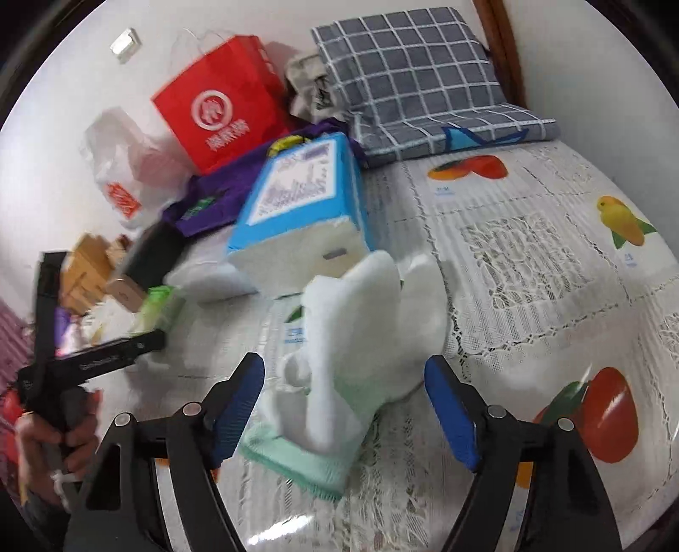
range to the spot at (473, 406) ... 7.1 cm.
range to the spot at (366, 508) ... 8.8 cm.
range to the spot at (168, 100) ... 33.1 cm.
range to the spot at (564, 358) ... 9.5 cm.
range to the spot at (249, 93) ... 35.5 cm.
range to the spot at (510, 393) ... 9.9 cm.
